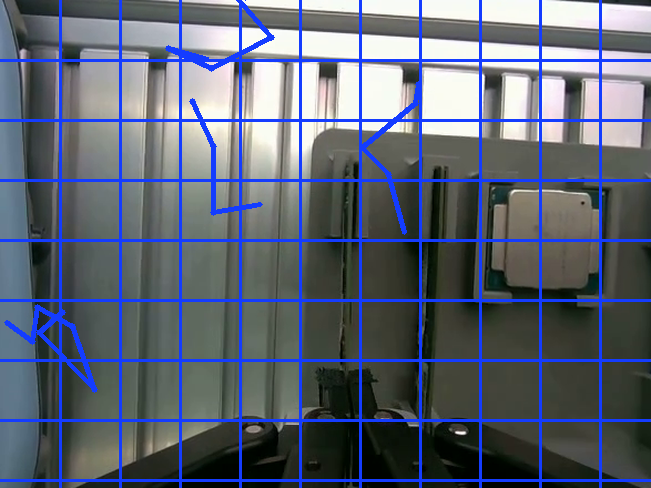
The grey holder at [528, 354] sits 20.3 centimetres from the camera.
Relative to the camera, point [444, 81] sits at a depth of 20.8 centimetres.
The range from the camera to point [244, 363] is 20.7 centimetres.
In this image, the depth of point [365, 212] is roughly 17.9 centimetres.
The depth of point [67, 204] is 20.2 centimetres.
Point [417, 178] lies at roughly 18.5 centimetres from the camera.
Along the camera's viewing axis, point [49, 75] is 20.1 centimetres out.
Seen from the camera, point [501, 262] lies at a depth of 19.0 centimetres.
